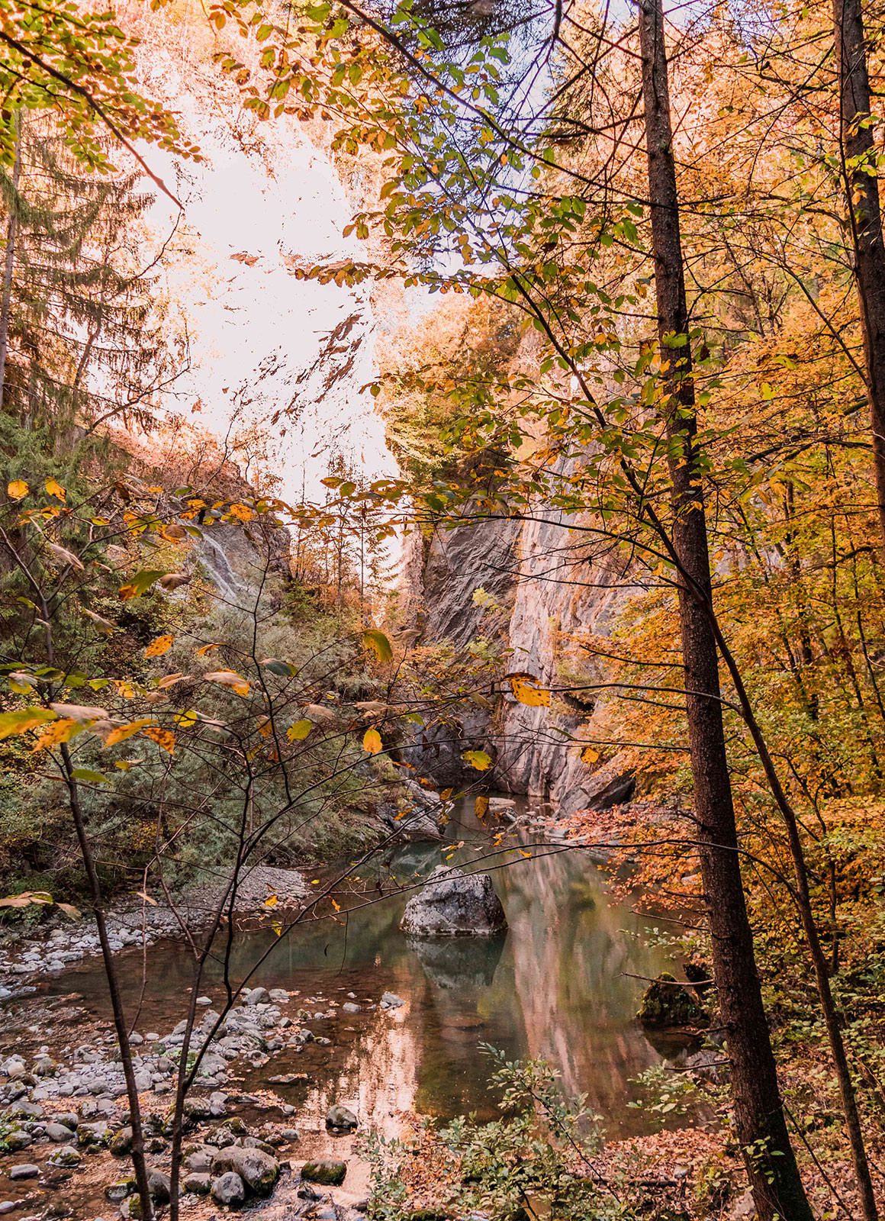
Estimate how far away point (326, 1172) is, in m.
4.898
